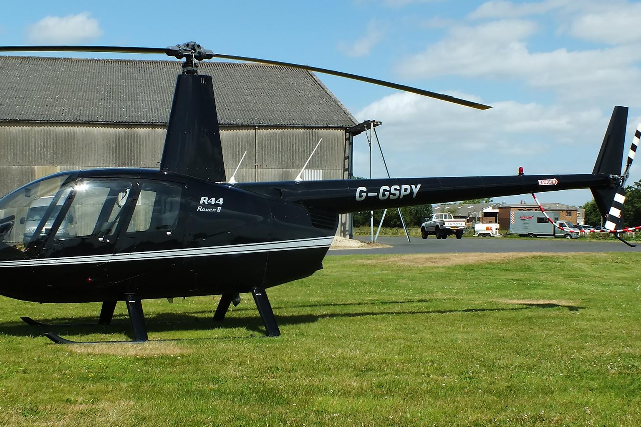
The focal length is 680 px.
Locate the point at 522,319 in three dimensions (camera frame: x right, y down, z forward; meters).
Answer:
(3.57, 1.88, 12.19)

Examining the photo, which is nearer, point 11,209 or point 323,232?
point 11,209

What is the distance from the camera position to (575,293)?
16.8 m

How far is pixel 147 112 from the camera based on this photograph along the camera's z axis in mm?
41080

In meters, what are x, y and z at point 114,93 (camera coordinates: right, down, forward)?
(-13.05, -7.63, 42.81)

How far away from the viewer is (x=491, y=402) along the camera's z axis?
261 inches

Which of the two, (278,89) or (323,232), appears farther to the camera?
(278,89)

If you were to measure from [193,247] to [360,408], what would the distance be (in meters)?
4.34

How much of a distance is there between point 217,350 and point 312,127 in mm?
34396

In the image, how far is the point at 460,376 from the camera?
7647 mm

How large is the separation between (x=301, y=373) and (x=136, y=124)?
35.0 metres

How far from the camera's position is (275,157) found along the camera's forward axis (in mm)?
42003

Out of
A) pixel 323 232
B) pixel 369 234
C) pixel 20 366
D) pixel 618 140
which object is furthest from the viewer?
pixel 369 234

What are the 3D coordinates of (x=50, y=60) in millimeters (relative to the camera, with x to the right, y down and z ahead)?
(-18155, -10325, 45324)

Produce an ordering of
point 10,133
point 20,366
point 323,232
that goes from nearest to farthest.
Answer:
point 20,366, point 323,232, point 10,133

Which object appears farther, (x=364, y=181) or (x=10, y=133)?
(x=10, y=133)

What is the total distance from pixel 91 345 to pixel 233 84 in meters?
38.3

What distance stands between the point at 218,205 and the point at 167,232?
2.89 ft

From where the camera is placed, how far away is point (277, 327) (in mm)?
10219

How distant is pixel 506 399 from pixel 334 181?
5830 millimetres

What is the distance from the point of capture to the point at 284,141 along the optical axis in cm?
4221

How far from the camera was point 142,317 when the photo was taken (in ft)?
31.2

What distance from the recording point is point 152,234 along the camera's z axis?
31.4 ft
